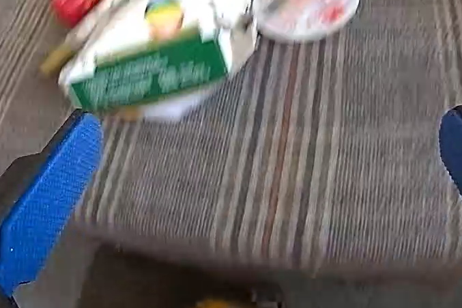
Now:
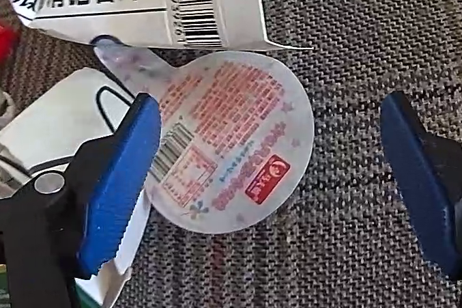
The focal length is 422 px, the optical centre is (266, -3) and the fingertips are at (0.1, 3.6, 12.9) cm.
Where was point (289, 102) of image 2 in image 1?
out of view
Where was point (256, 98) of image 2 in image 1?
out of view
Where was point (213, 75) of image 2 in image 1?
out of view
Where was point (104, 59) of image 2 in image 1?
out of view
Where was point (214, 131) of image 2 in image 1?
out of view
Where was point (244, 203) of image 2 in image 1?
[317, 26]
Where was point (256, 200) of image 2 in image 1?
[325, 24]
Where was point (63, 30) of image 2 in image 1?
out of view
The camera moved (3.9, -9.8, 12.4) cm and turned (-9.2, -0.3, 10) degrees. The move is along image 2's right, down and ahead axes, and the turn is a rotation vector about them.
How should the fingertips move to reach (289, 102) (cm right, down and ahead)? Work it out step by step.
Match in image 1: out of view, so can't triangulate
Estimated depth ≈ 14.3 cm
Right of the camera = (x - centre x) × depth / focal length = (289 - 266) × 14.3 / 422 = 0.8 cm
Down from the camera = (y - centre y) × depth / focal length = (102 - (-3)) × 14.3 / 422 = 3.6 cm
From the fingertips = (right, down, depth) - fingertips = (0.8, 3.6, 14.3) - (0.1, 3.6, 12.9) = (0.7, 0.0, 1.4) cm
Would closing now pinch that exact spot? maybe
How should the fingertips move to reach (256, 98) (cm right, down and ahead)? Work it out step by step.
Match in image 1: out of view, so can't triangulate
Estimated depth ≈ 14.8 cm
Right of the camera = (x - centre x) × depth / focal length = (256 - 266) × 14.8 / 422 = -0.4 cm
Down from the camera = (y - centre y) × depth / focal length = (98 - (-3)) × 14.8 / 422 = 3.5 cm
From the fingertips = (right, down, depth) - fingertips = (-0.4, 3.5, 14.8) - (0.1, 3.6, 12.9) = (-0.5, -0.1, 1.9) cm
Would closing now pinch that exact spot? no
